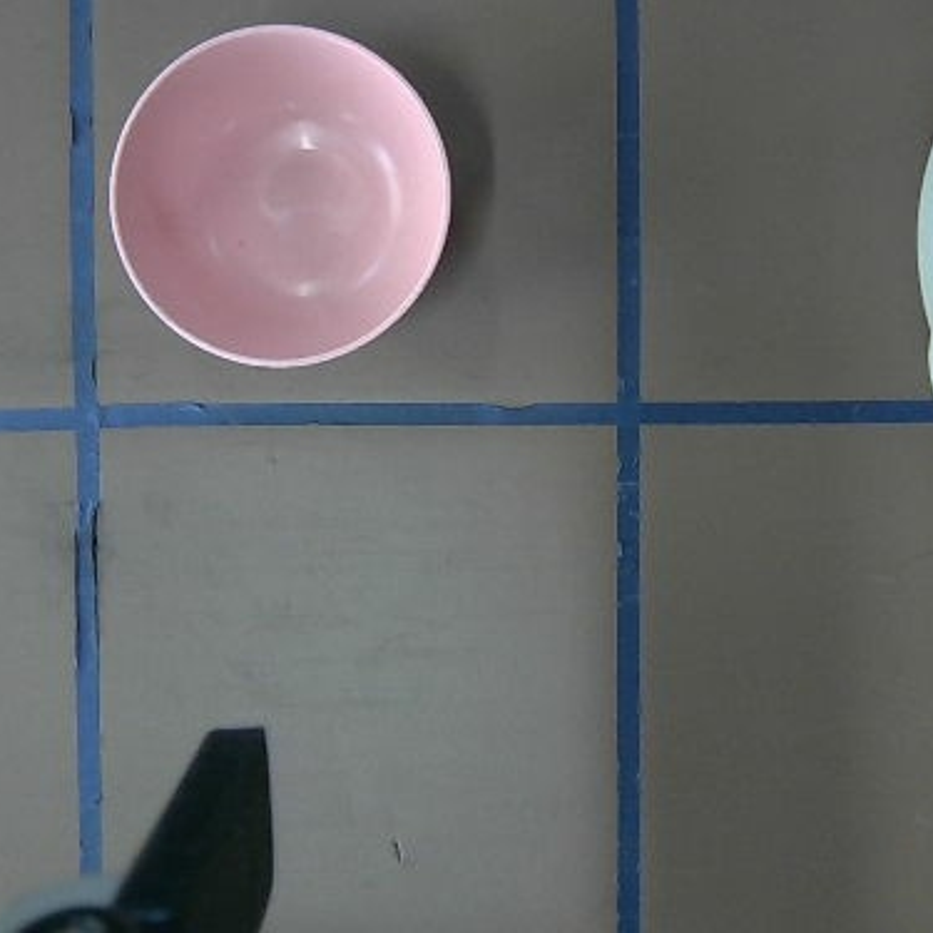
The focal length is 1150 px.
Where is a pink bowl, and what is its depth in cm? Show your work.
Position in the image: (282, 180)
Edge pixels: (110, 195), (449, 195)
Size in pixels = 449 - 110 = 339 px
Physical size ≈ 13.4 cm
Depth = focal length · physical size / size in pixels = 1150 · 13.4 / 339 = 45.5 cm
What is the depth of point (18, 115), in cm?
51.0
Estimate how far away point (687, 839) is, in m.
0.51
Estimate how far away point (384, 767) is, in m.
0.51
